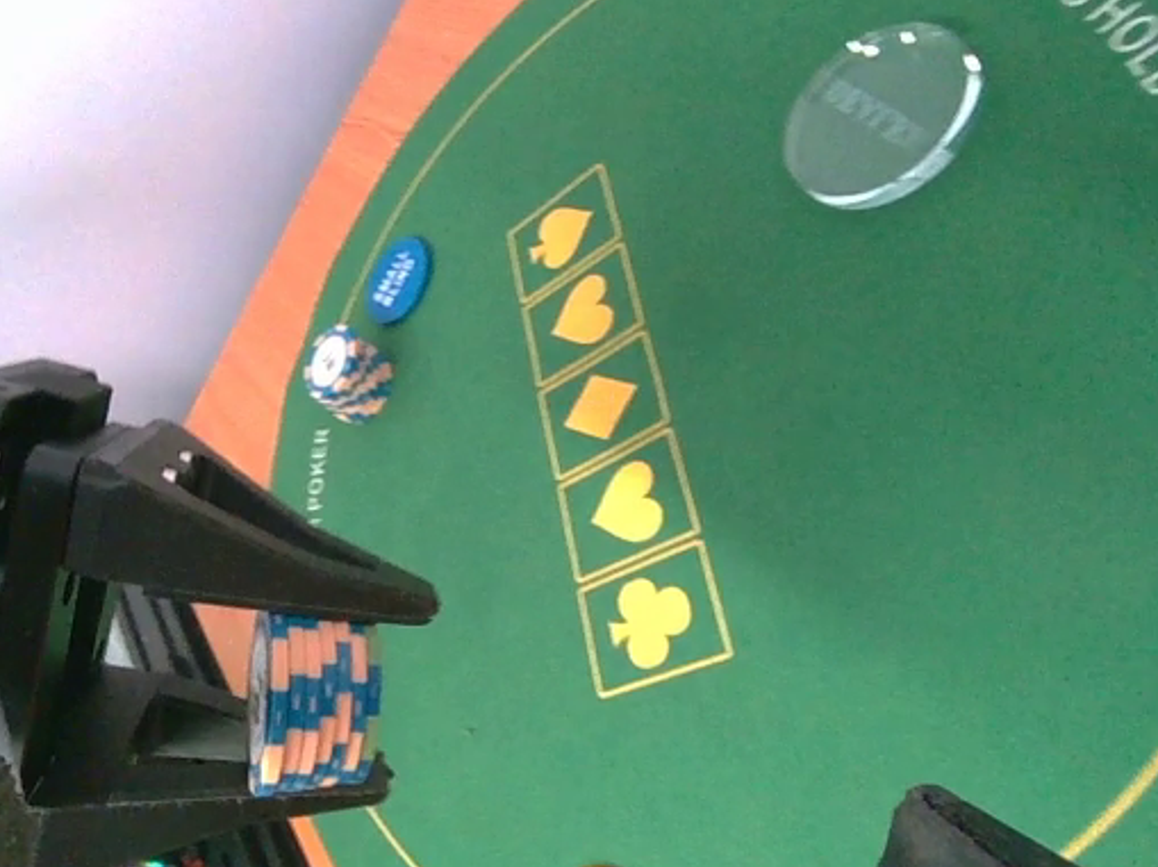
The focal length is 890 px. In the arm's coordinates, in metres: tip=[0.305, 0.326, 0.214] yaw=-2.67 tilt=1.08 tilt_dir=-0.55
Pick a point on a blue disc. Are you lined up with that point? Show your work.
Blue disc: pixel (401, 271)
Where the gripper would land if it went straight down: (1016, 829)
Gap right in the picture ≈ -0.230 m
Gap up in the picture ≈ 0.282 m
Picture right, in the arm's axes = (cos(yaw), sin(yaw)) = (cos(-2.67), sin(-2.67)) = (-0.891, -0.454)
Picture up, in the arm's axes = (-sin(yaw), cos(yaw)) = (0.454, -0.891)
Move = gap right × picture right + gap up × picture up = -0.230 × (-0.891, -0.454) + 0.282 × (0.454, -0.891) = (0.333, -0.147) m
Target = tip + move = (0.305, 0.326) + (0.333, -0.147) = (0.638, 0.179) m
Length of the move = √(0.333² + (-0.147)²) = 0.364 m
Lined up (within 0.02 m)? 0.364 ≥ 0.02, so no
